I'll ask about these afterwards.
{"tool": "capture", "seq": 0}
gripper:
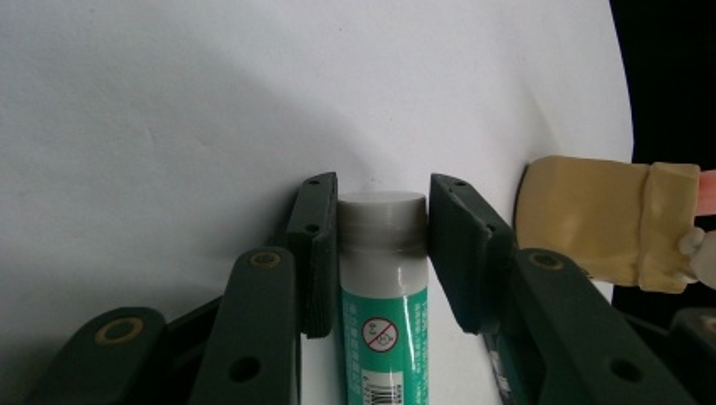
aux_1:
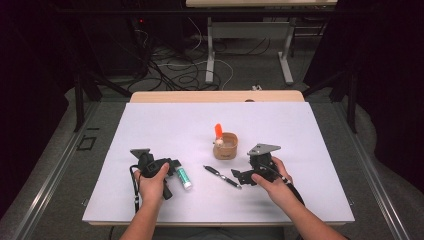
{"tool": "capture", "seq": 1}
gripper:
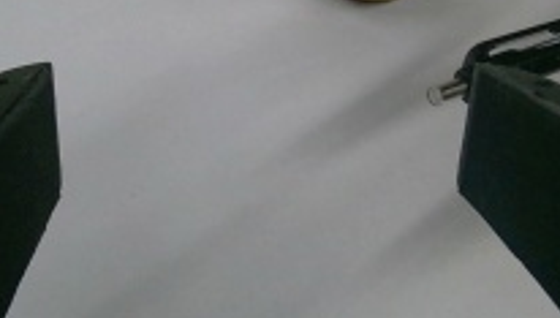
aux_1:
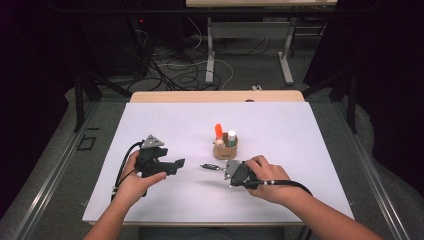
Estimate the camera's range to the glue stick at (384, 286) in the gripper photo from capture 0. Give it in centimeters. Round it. 9 cm
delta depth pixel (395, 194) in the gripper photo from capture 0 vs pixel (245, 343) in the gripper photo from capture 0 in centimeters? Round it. 5 cm
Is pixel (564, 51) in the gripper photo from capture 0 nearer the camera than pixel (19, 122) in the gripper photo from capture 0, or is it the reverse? pixel (19, 122) in the gripper photo from capture 0
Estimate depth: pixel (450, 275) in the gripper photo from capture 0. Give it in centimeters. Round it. 9 cm
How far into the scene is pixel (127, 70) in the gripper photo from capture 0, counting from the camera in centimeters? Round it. 7 cm
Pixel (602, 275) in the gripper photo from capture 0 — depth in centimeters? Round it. 20 cm
